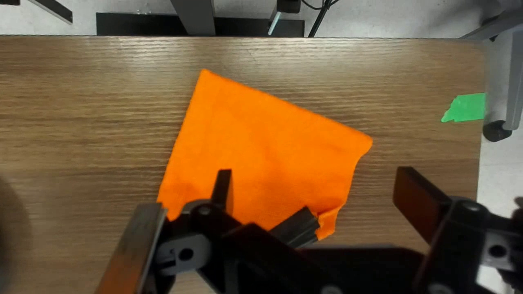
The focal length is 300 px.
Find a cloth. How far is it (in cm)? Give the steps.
Location: (291, 152)
Edges: (176, 140), (343, 204)
Size in pixels = √((343 - 176)² + (204 - 140)²) = 179 px
Actual size ≈ 16.7 cm
Depth = focal length · actual size / size in pixels = 300 · 16.7 / 179 = 28.0 cm
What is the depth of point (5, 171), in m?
0.260
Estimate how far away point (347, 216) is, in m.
0.294
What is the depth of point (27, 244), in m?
0.270
